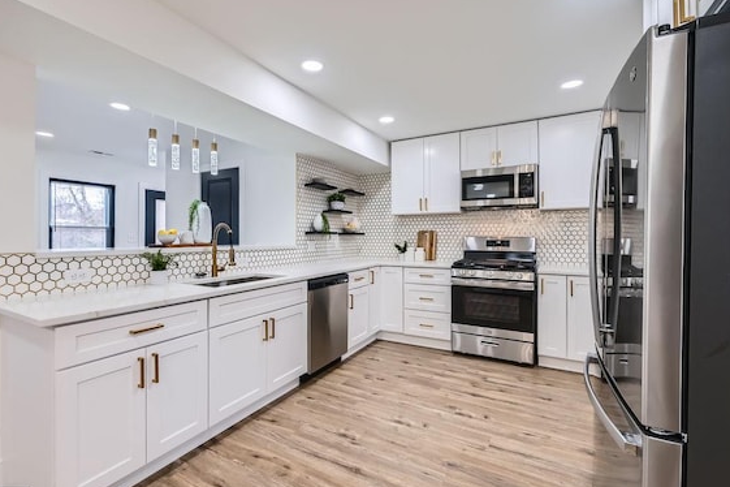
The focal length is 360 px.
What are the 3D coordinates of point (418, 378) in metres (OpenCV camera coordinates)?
(0.46, 1.17, 3.16)

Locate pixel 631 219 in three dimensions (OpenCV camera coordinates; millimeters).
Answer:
(782, -72, 1075)

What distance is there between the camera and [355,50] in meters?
2.33

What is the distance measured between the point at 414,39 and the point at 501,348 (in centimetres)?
282

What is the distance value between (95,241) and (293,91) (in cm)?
510

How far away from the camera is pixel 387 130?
4.10 m

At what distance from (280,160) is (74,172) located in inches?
149

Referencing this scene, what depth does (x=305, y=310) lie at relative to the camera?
293 centimetres

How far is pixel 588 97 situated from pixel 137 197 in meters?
6.75

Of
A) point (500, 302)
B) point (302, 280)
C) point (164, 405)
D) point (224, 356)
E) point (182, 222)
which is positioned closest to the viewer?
point (164, 405)

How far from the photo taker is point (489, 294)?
3.58 metres

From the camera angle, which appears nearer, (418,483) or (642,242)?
(642,242)

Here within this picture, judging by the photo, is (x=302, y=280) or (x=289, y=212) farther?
(x=289, y=212)

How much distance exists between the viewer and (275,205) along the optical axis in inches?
160

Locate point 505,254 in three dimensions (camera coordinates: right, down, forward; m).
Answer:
(1.55, 0.12, 4.03)

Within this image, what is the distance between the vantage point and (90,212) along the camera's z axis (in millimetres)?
5783

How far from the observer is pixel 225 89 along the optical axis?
2228mm

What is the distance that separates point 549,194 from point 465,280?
1218mm

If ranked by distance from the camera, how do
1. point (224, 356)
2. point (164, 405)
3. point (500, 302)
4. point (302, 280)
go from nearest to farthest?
1. point (164, 405)
2. point (224, 356)
3. point (302, 280)
4. point (500, 302)

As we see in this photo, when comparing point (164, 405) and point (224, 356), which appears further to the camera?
point (224, 356)

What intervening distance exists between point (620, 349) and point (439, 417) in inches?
62.7

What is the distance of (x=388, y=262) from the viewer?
427cm

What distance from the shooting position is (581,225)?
3.78 meters
